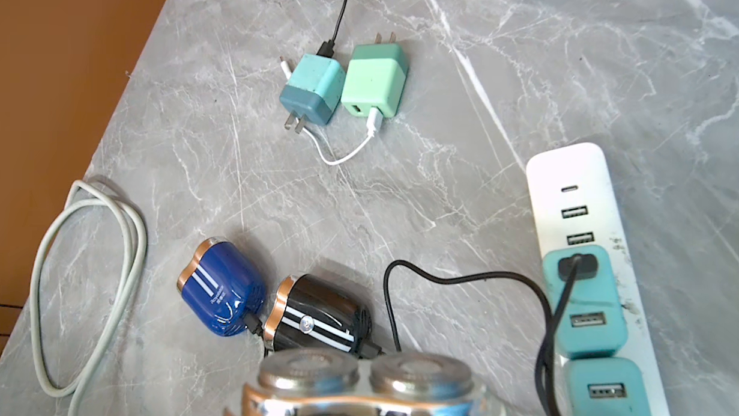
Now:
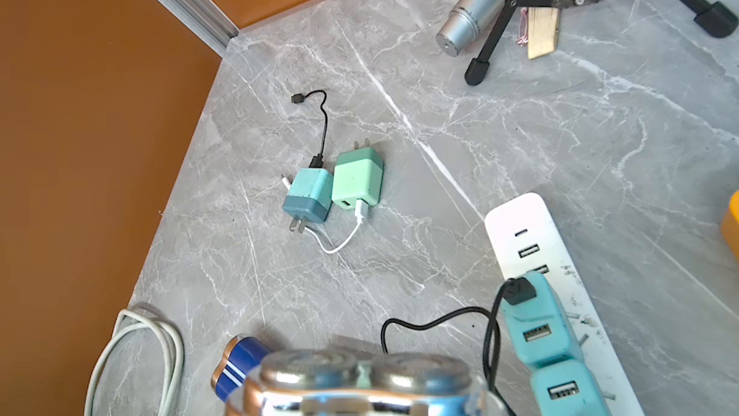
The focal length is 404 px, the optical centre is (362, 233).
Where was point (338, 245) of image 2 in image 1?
[341, 157]
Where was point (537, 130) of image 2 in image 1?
[606, 66]
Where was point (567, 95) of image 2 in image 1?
[653, 29]
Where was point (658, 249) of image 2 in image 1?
[720, 238]
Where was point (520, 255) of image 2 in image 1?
[563, 214]
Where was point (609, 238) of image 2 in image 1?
[665, 214]
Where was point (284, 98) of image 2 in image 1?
out of view
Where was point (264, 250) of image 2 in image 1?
[250, 144]
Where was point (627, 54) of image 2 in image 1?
out of view
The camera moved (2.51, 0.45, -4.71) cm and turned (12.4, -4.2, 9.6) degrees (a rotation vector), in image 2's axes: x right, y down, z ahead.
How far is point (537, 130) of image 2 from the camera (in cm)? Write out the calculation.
In image 1: (606, 66)
Lens distortion: small, but non-square pixels can throw off triangulation
Estimated depth ~ 31.0 cm
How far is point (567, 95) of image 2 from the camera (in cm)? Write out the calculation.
In image 1: (653, 29)
Lens distortion: small, but non-square pixels can throw off triangulation
Estimated depth ~ 30.7 cm
